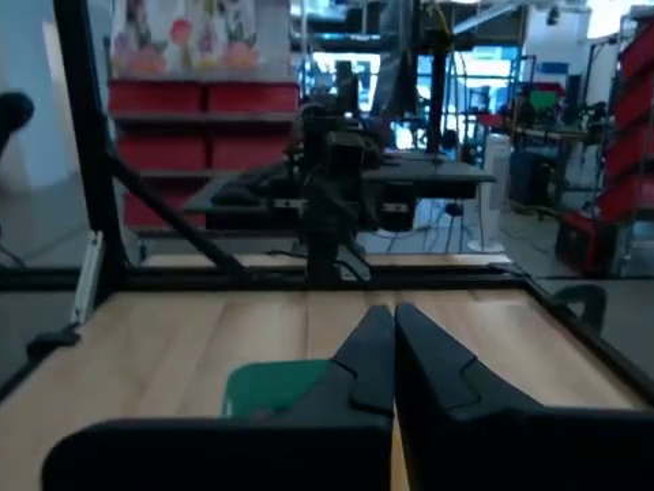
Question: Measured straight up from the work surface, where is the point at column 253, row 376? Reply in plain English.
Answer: It's 0.047m up.

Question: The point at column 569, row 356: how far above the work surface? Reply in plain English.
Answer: Its height is 0.000m.

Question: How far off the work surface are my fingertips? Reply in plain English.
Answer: I'd estimate 0.263m.

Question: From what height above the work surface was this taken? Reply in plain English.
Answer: The camera is at 0.315m.

